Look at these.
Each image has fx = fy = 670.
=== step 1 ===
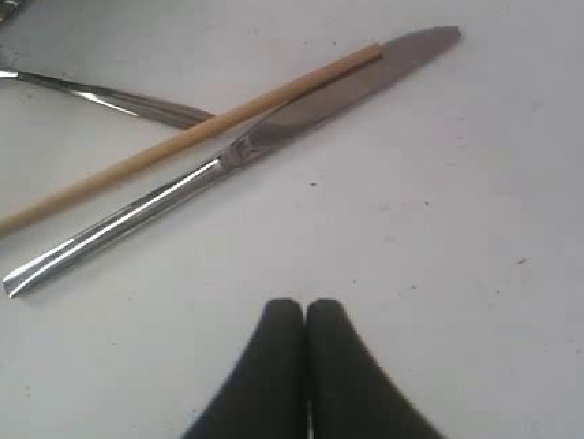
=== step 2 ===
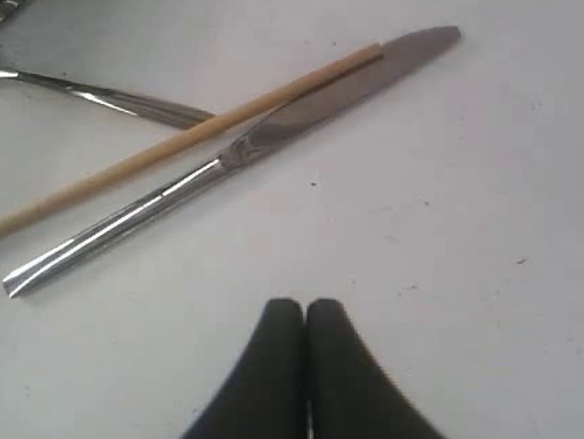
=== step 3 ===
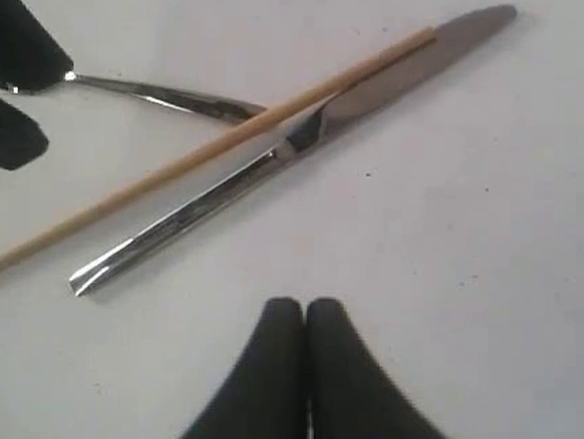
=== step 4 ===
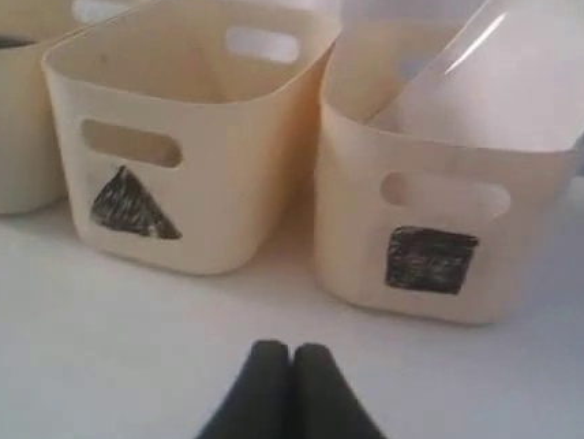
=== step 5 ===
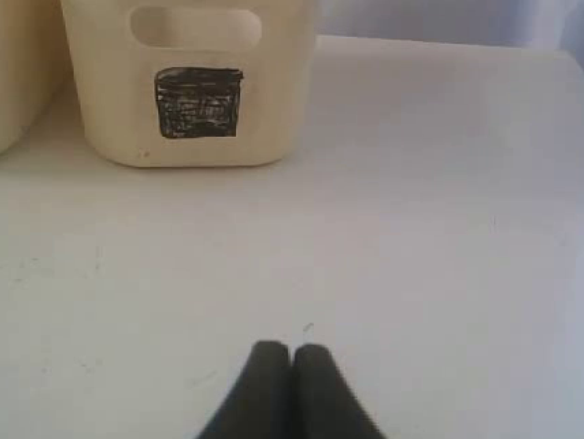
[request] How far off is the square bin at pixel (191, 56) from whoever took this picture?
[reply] 43 centimetres
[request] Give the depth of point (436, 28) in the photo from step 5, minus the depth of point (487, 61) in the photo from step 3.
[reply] 49 centimetres
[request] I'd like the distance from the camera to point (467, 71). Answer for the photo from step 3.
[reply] 26 centimetres
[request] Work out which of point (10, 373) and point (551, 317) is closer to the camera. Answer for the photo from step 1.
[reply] point (551, 317)
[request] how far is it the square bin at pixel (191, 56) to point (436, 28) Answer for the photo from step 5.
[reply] 41 centimetres
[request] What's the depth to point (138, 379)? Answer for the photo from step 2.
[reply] 27 centimetres
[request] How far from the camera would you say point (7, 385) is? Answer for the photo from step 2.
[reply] 28 centimetres
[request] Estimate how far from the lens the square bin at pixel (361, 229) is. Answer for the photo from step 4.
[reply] 46 centimetres
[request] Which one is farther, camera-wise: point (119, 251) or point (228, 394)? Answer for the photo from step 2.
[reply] point (119, 251)
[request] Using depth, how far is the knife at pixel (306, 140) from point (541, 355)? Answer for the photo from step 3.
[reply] 12 centimetres
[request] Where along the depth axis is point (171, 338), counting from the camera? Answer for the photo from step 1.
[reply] 27 centimetres
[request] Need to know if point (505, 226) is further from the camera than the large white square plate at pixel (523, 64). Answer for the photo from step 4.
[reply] no
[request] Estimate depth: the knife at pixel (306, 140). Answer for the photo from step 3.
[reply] 27 centimetres
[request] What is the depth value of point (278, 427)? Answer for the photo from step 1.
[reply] 8 centimetres
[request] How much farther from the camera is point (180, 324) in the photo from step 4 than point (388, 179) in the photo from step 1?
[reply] 20 centimetres
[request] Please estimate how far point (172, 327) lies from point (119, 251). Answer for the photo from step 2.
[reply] 4 centimetres
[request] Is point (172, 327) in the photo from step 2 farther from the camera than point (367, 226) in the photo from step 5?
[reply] no
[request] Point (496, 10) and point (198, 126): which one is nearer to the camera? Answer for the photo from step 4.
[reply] point (198, 126)
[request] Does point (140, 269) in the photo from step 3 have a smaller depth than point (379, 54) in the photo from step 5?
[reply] yes
